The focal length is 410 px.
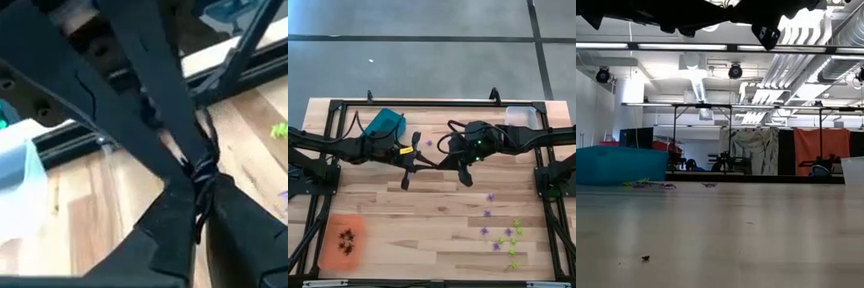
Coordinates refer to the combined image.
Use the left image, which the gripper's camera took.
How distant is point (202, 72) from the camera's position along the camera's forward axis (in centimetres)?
63.7

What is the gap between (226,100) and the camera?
1.944ft

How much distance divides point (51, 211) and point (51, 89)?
1.394ft

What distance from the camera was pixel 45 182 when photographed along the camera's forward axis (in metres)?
0.567

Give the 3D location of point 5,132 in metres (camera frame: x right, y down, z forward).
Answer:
(-0.245, -0.022, 0.740)

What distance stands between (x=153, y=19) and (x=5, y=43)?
4.5cm

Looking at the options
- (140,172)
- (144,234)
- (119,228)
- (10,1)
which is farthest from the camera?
(140,172)

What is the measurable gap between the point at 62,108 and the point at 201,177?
0.072 m

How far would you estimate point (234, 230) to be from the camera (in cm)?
7.5

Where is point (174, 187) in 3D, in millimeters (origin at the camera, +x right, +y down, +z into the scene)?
(7, 10, 96)

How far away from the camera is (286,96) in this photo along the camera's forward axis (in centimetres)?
55.0

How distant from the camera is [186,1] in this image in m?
0.151

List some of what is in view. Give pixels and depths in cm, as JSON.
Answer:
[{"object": "dark trinket", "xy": [198, 181], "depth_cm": 10.4}]

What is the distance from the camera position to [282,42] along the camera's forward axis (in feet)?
2.052

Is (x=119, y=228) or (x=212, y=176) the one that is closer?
(x=212, y=176)

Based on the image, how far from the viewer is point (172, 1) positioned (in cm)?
14.5

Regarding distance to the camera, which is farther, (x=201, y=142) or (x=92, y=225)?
(x=92, y=225)

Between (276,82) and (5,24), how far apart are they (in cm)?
52.3
